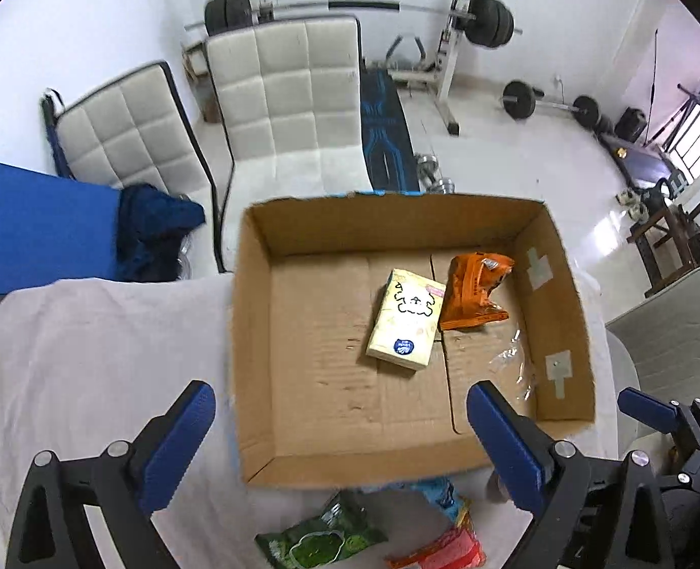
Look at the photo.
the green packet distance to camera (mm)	240
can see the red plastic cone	nope
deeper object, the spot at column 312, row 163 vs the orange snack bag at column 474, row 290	spot at column 312, row 163
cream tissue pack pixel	column 406, row 320
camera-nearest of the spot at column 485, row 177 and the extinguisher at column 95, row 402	no extinguisher visible
